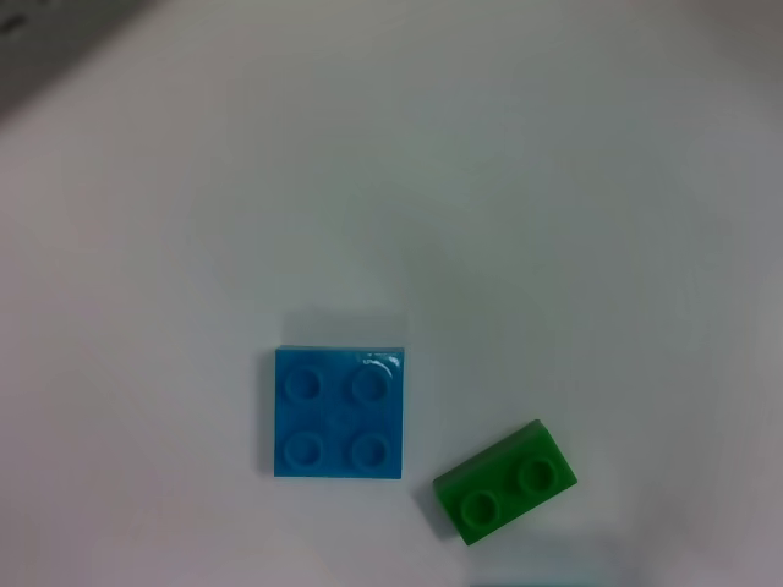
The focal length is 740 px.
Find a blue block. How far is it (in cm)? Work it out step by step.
Pixel: (339, 415)
Opposite edges: (337, 477), (339, 347)
Span in the image = sqrt((339 - 337)**2 + (477 - 347)**2) = 130 px
Physical span ~ 3.2 cm
Depth = focal length * physical span / span in the image = 740 * 3.2 / 130 = 18.2 cm
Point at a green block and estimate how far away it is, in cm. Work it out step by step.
Pixel: (504, 497)
Opposite edges: (447, 515), (558, 450)
Span in the image = sqrt((558 - 447)**2 + (515 - 450)**2) = 129 px
Physical span ~ 3.1 cm
Depth = focal length * physical span / span in the image = 740 * 3.1 / 129 = 17.8 cm
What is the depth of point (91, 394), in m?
0.187
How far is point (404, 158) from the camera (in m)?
0.183
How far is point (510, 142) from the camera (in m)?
0.183
